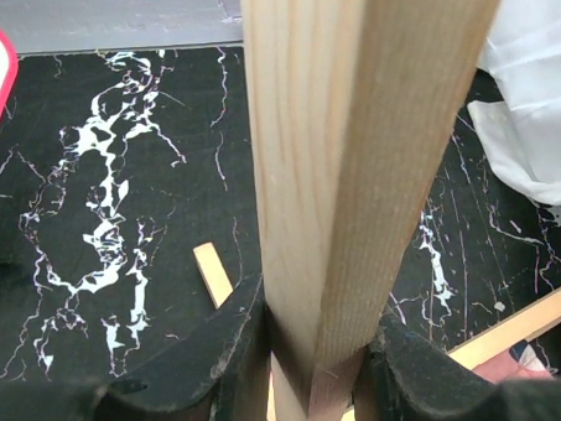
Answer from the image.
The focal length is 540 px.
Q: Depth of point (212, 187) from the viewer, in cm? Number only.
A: 37.9
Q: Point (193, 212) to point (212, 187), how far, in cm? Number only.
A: 2.4
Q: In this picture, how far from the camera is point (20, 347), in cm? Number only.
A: 31.5
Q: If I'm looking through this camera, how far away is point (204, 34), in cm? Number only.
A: 46.6
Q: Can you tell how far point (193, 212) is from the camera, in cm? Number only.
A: 36.7
